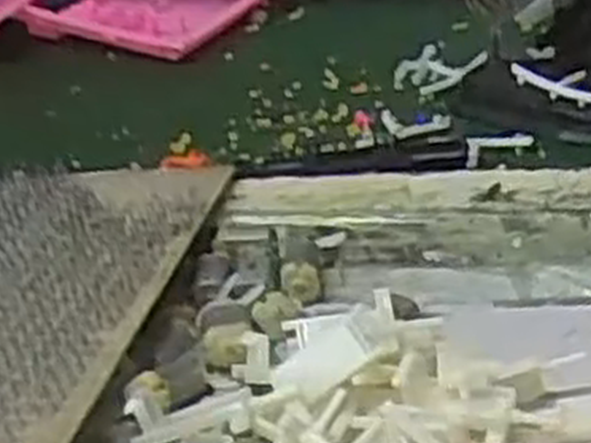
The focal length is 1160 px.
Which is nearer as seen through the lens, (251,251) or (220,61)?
(251,251)

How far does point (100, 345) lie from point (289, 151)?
0.701 ft

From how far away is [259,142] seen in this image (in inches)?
24.52

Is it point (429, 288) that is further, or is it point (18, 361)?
point (429, 288)

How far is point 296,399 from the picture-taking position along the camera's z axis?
1.307 ft

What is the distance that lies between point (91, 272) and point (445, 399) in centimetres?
16.3

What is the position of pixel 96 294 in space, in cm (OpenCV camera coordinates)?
(-7.8, 2.9, 46.3)

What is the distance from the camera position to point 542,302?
0.474 m

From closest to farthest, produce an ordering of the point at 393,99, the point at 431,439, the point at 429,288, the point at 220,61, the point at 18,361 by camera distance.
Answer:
the point at 431,439 < the point at 18,361 < the point at 429,288 < the point at 393,99 < the point at 220,61

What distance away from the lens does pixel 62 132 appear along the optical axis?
2.252ft

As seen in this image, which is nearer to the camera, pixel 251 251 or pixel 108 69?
pixel 251 251

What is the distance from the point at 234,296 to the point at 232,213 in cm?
6.5

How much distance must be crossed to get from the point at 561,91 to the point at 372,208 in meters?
0.137

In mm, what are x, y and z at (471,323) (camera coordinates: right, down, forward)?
(71, 41, 463)

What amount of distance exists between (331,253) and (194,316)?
72 millimetres

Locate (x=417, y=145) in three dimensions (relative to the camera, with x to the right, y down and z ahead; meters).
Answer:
(0.062, -0.039, 0.589)

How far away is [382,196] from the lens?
0.540m

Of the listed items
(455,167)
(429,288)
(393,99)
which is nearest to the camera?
(429,288)

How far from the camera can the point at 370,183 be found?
55.1 centimetres

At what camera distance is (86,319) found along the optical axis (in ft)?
1.461

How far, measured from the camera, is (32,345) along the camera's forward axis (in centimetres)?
43.5

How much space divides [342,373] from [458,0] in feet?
1.417

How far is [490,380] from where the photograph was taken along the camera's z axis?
15.78 inches
